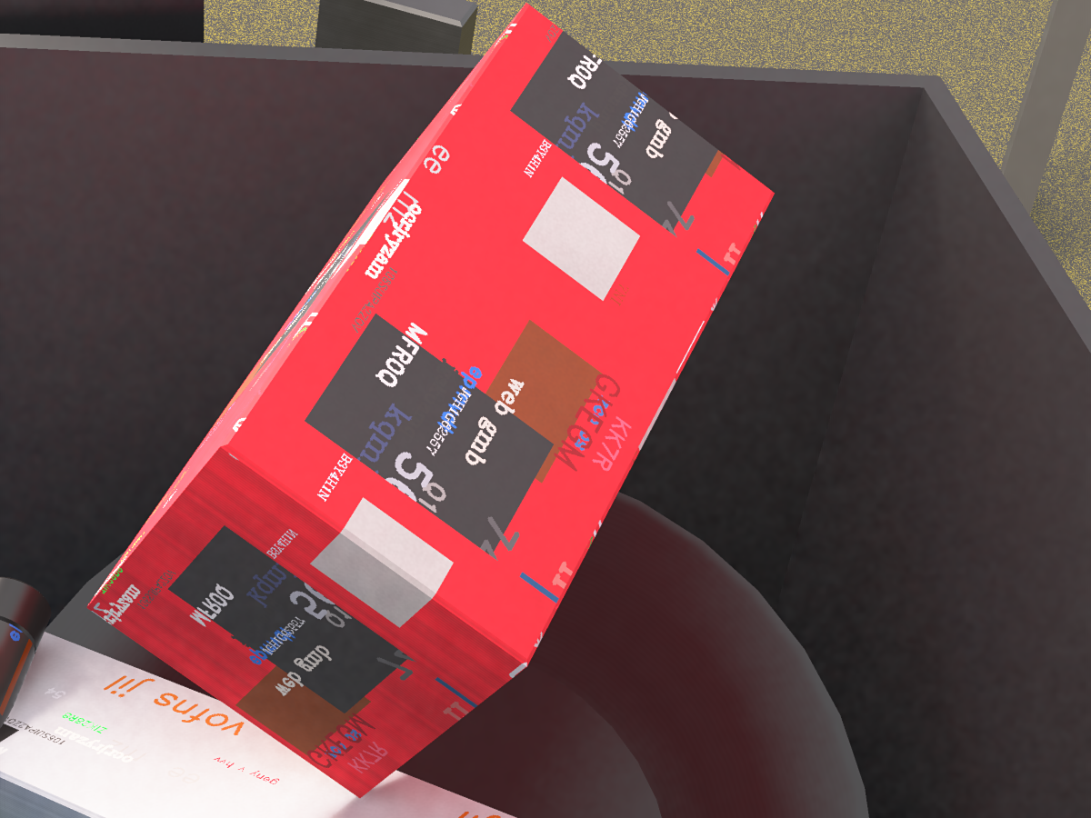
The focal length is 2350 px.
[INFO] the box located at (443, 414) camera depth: 42.1cm
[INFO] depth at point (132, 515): 61.8cm
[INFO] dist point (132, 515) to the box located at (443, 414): 21.9cm
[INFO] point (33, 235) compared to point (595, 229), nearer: point (595, 229)
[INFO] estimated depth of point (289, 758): 47.2cm
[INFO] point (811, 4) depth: 329.3cm
